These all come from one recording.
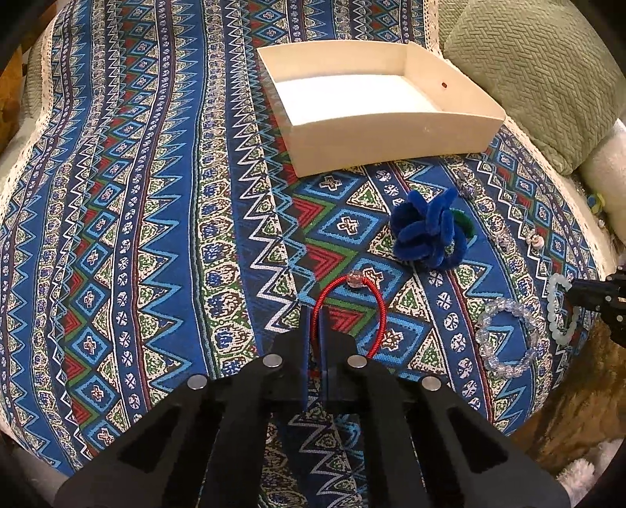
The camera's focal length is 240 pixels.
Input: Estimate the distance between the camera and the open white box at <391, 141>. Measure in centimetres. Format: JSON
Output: {"estimate_cm": 15.2}
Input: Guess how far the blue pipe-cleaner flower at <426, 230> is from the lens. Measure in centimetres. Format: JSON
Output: {"estimate_cm": 11.2}
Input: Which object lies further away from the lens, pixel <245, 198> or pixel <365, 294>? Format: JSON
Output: {"estimate": "pixel <245, 198>"}
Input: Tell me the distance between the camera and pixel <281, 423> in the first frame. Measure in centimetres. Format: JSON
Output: {"estimate_cm": 10.3}
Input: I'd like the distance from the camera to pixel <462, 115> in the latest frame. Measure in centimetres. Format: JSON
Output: {"estimate_cm": 13.6}
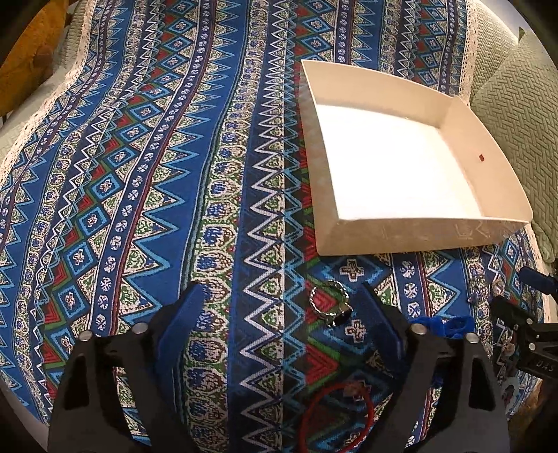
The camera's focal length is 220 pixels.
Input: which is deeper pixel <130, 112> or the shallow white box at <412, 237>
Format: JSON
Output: {"estimate": "pixel <130, 112>"}
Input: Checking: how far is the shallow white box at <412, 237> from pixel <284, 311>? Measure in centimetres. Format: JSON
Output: {"estimate_cm": 8.1}
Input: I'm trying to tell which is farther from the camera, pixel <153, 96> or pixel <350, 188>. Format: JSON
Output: {"estimate": "pixel <153, 96>"}
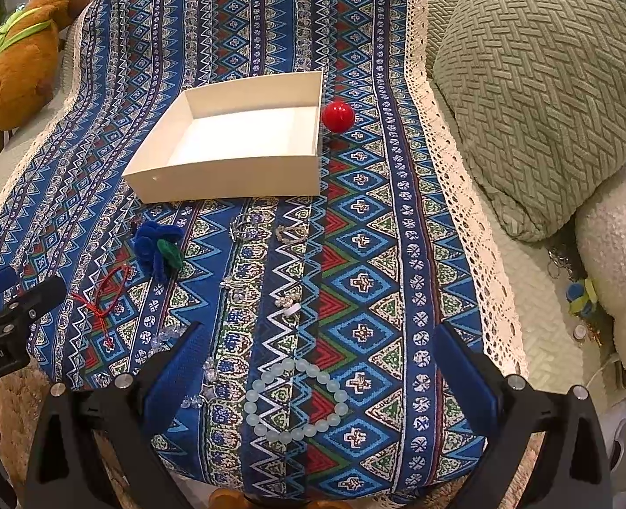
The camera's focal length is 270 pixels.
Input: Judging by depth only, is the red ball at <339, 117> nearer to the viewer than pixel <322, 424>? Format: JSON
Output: {"estimate": false}
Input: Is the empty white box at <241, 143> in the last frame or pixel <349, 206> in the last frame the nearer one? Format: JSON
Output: {"estimate": "pixel <349, 206> in the last frame"}
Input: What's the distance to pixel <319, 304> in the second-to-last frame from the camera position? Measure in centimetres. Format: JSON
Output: {"estimate_cm": 11.3}
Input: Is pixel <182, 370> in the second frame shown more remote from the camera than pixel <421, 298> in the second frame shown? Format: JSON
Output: {"estimate": false}
